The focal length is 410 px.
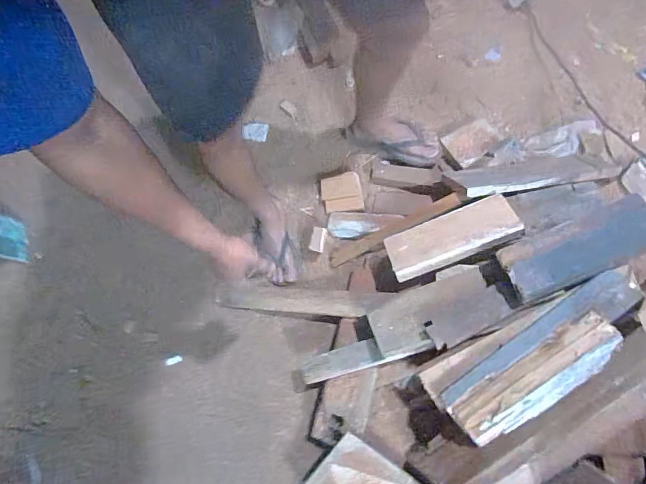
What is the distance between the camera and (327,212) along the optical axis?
1146 millimetres

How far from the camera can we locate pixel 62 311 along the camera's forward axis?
47.75 inches

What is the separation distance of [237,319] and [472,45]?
1.092 m

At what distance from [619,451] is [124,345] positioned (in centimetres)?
130.7

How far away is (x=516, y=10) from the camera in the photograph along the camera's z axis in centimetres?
126.5

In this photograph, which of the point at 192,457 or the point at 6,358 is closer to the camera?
the point at 192,457

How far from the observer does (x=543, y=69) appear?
1187 millimetres

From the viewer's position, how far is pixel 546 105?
1.150 meters

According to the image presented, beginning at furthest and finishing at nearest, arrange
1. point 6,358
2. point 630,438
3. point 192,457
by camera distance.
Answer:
point 6,358
point 192,457
point 630,438

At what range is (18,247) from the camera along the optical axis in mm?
1309

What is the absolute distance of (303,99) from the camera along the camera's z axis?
4.305ft

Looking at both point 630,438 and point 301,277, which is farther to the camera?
point 301,277

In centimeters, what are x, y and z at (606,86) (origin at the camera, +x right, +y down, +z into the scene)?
(80.6, -44.1, 116.5)

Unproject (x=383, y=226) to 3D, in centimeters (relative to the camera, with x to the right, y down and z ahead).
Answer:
(16.2, -4.3, 109.2)

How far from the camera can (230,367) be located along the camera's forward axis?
3.907 feet

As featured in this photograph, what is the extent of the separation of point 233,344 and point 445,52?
3.571ft

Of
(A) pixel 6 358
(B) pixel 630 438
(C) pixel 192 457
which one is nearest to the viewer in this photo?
(B) pixel 630 438

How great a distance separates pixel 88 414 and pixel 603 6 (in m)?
2.013

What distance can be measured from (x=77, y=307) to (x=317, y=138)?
2.952 ft

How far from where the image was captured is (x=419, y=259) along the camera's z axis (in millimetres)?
912

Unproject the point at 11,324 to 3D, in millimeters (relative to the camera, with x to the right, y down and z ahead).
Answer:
(-1001, 266, 1302)

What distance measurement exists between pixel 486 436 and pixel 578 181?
2.021ft

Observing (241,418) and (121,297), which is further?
(121,297)
